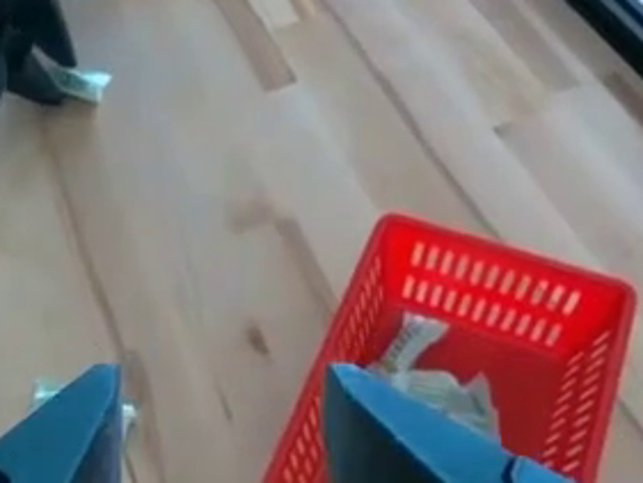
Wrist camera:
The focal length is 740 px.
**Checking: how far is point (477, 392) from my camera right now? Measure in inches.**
Estimated at 14.5 inches.

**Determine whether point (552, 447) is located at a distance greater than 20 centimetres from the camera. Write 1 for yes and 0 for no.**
1

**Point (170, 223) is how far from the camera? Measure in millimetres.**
Close to 432 millimetres.

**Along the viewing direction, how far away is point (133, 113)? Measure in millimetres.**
480 millimetres, roughly.

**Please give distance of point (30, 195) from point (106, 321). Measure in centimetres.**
I get 10.7 centimetres.

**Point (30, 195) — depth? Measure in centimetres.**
Maybe 44.1 centimetres.

